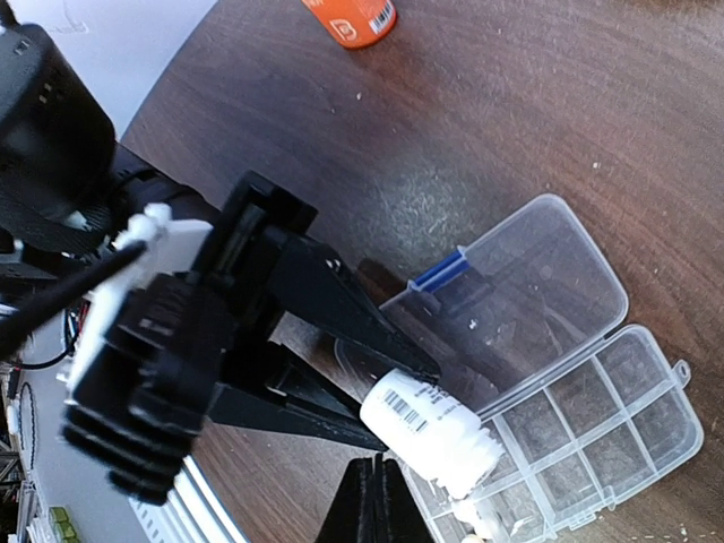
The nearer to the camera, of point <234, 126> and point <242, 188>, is point <242, 188>.
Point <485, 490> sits 156 mm from the camera.
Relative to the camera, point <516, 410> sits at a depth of 161 mm.
